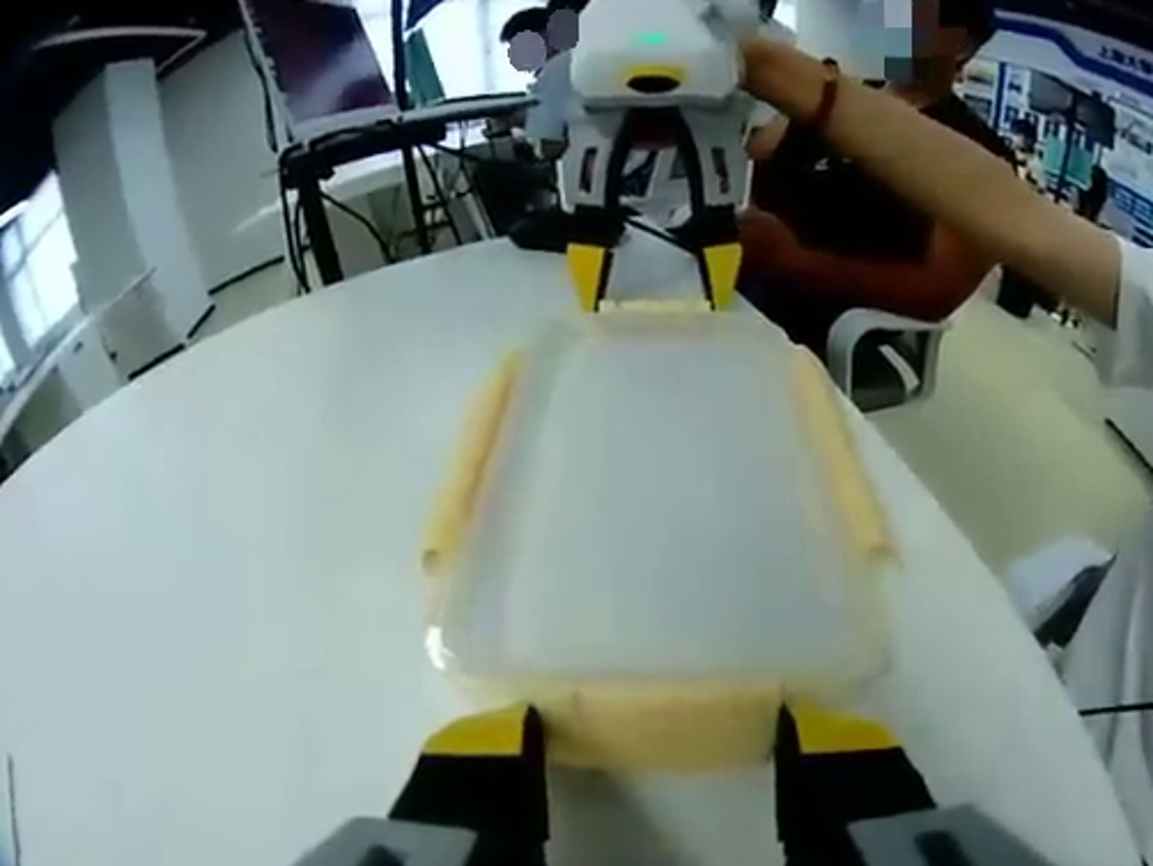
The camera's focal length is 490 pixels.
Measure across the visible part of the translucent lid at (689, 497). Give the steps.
Physical span ≈ 13.3 cm
Opposite edges: (474, 497), (837, 497)
Apparent span = 837 - 474 = 363 px
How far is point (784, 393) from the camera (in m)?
0.210
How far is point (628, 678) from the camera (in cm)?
12.2
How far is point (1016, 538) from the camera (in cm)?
102.4
